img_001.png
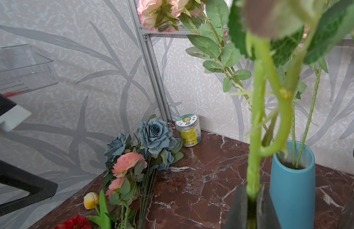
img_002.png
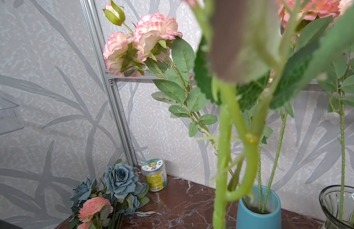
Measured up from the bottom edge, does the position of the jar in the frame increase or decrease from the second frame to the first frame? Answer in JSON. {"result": "increase"}
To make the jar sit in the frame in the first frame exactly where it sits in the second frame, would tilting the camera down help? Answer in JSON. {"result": "no"}
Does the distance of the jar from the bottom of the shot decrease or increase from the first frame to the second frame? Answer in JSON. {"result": "decrease"}
